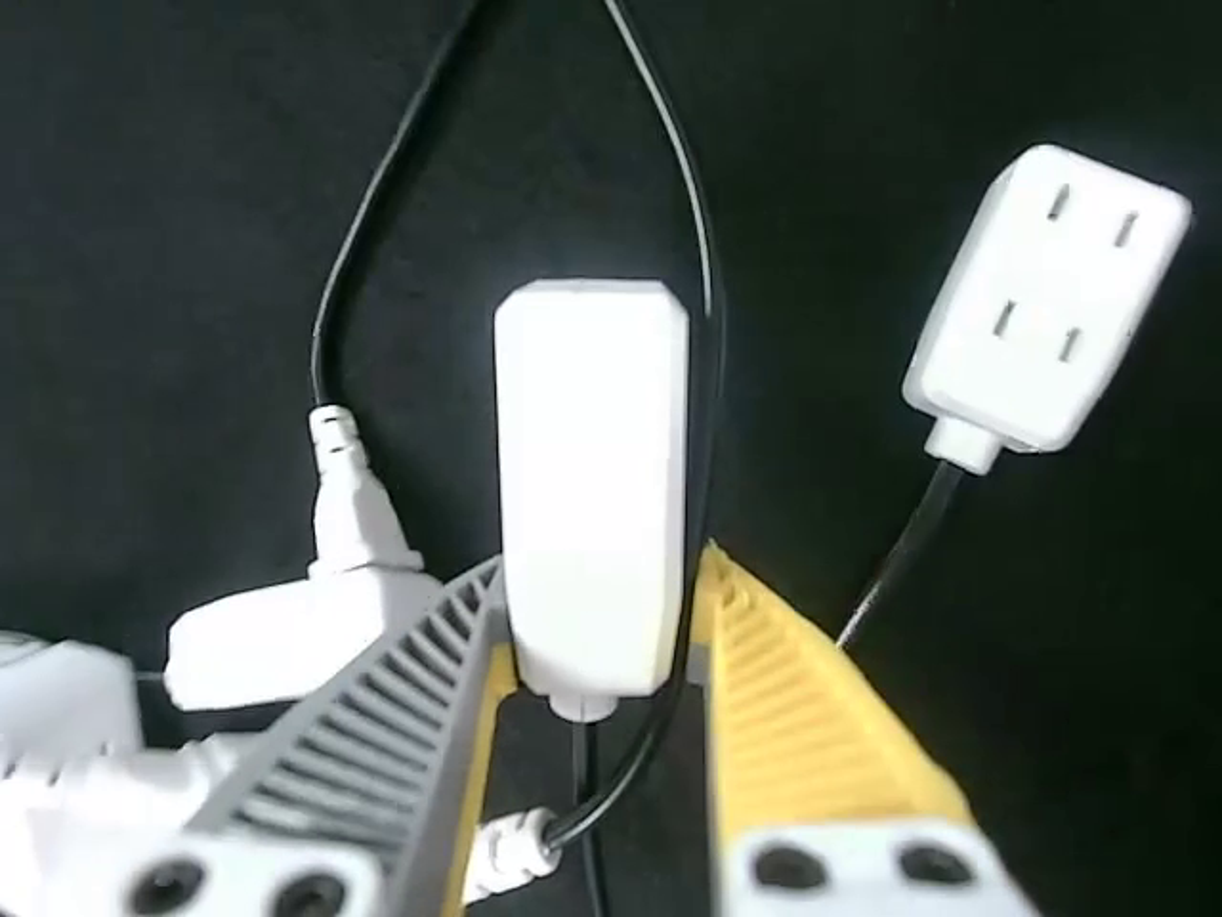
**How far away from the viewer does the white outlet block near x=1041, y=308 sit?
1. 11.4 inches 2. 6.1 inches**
2

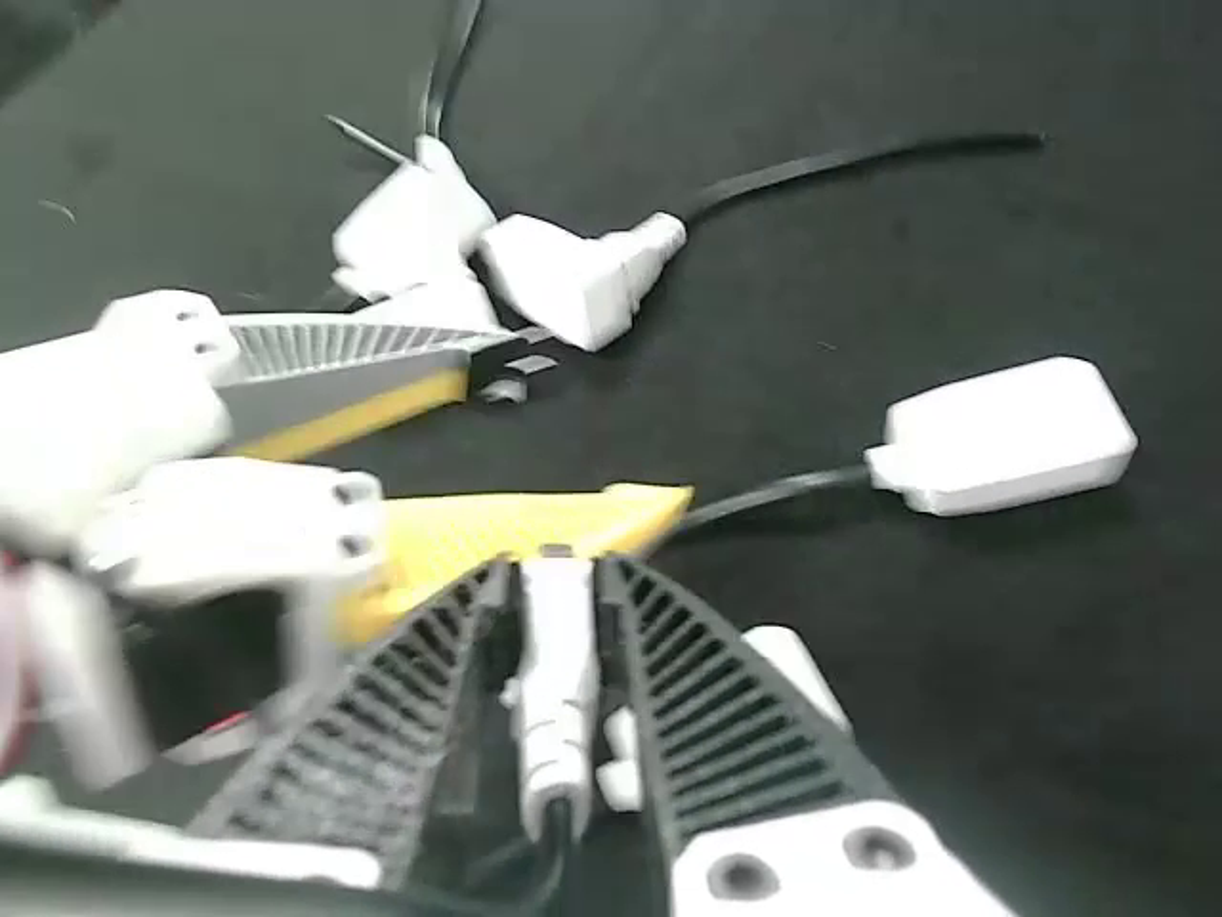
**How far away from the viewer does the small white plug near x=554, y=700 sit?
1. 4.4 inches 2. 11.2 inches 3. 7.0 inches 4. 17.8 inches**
1

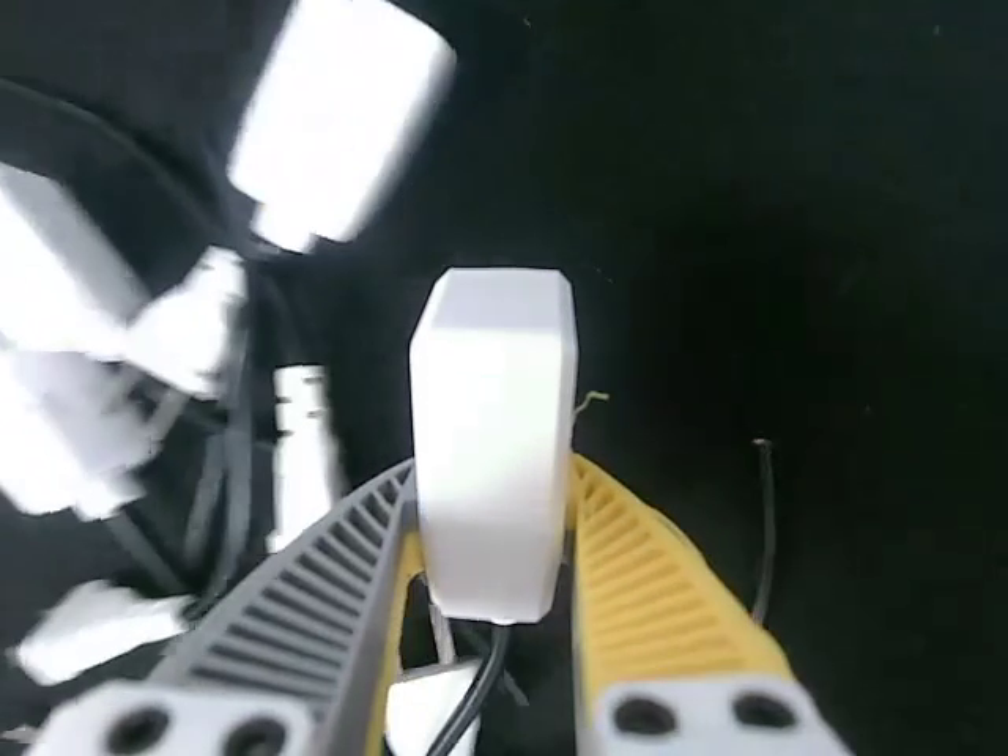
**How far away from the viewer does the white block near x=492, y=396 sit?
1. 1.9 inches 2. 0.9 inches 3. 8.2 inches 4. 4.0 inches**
4

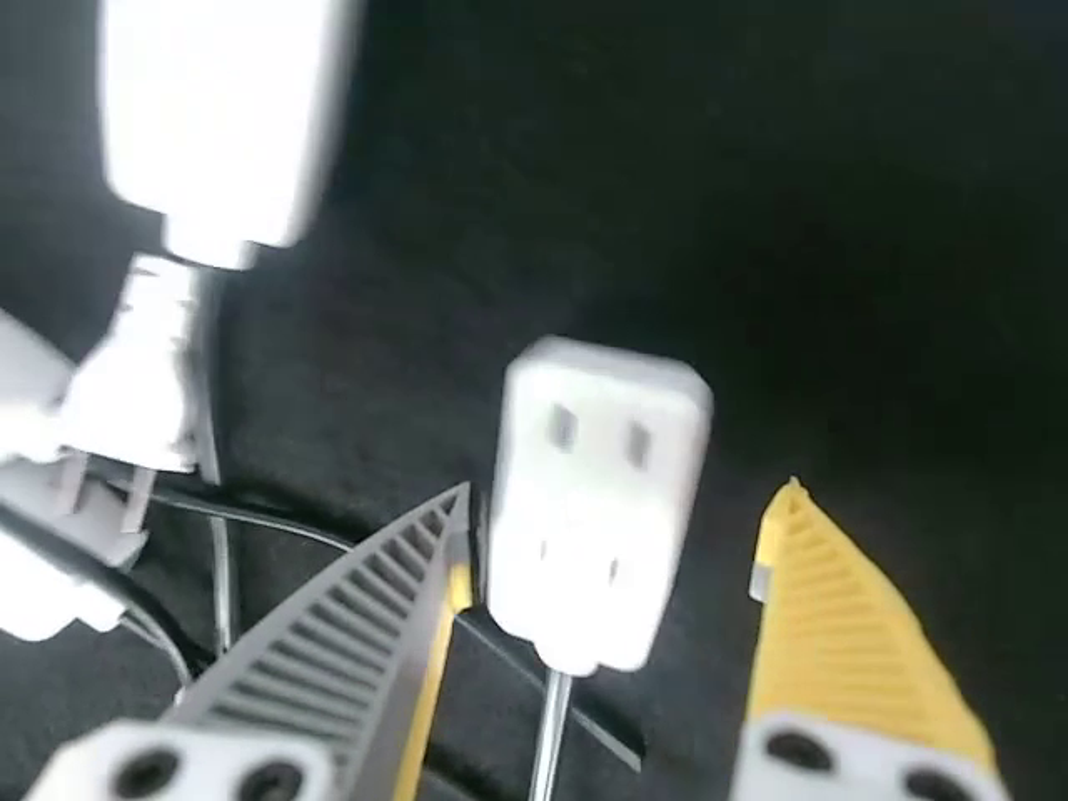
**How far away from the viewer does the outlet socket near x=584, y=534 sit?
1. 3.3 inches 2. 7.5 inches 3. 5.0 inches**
3

